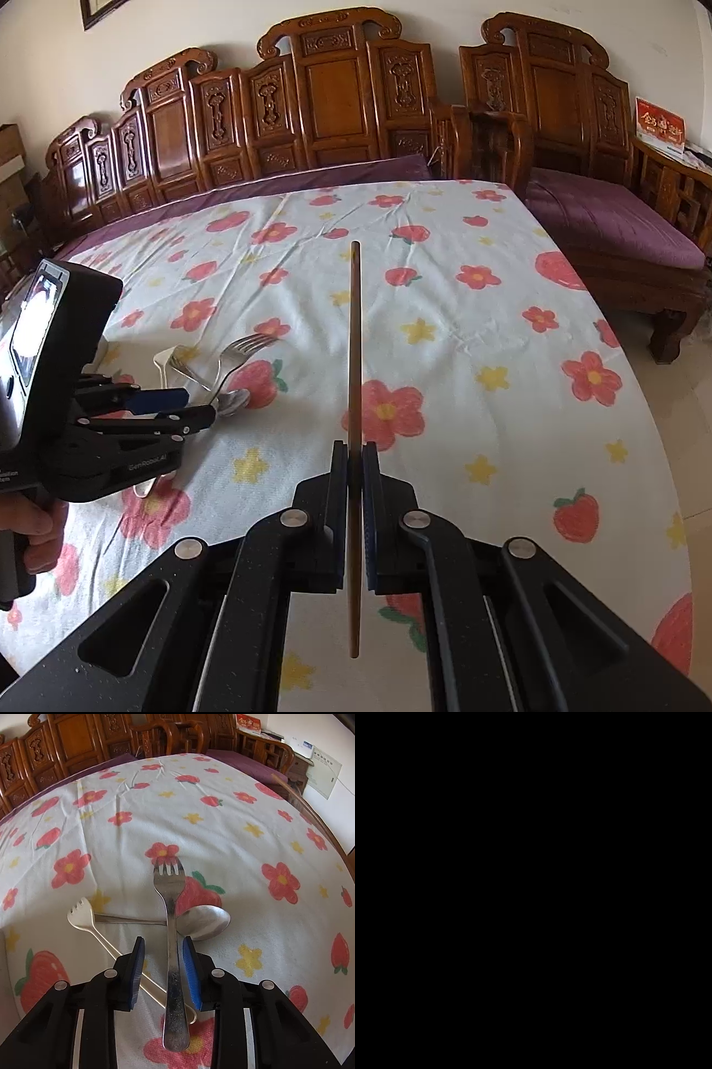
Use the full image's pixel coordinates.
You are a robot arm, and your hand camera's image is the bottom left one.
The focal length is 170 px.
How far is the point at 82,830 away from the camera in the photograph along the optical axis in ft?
0.65

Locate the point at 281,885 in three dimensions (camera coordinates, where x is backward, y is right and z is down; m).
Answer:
(-0.160, 0.115, -0.008)

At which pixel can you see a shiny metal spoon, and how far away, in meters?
[203,923], 0.128 meters

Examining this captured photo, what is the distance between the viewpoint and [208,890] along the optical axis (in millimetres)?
153

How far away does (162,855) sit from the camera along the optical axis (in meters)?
0.17

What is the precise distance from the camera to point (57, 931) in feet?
0.41

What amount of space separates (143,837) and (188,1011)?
17.9cm

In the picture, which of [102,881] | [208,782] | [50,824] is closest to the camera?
[102,881]

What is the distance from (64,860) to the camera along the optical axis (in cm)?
17.0

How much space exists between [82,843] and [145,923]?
0.14 meters

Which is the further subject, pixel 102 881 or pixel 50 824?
pixel 50 824

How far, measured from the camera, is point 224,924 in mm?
128

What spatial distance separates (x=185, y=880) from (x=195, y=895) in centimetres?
1.8

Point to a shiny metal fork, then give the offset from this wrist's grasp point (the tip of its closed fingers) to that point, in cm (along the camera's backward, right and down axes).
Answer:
[171, 933], offset (0.2, 0.7, -1.0)

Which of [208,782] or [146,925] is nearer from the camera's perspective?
[146,925]

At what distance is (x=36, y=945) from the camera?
11.7 centimetres

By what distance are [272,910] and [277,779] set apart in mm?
927

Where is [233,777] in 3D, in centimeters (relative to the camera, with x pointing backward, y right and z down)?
(-30.9, 13.4, -26.4)

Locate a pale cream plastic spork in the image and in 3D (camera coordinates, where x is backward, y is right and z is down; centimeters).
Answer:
(83, 917), at (-11.6, -7.4, 2.0)

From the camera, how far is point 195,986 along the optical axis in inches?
2.91
